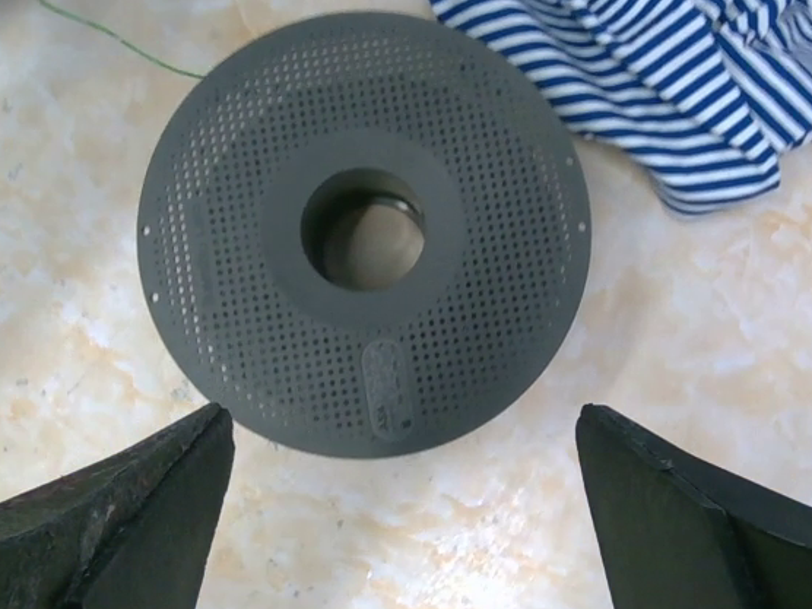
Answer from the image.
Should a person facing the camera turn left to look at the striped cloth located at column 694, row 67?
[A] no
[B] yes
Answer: B
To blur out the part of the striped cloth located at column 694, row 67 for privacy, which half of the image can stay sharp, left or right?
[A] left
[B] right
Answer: A
